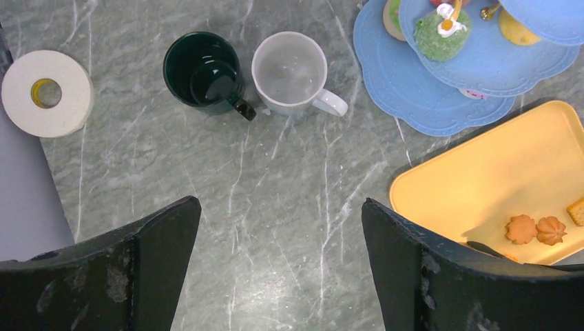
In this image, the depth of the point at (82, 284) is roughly 2.6 in.
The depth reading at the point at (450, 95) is 17.2 in.
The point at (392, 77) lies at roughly 17.1 in from the camera.
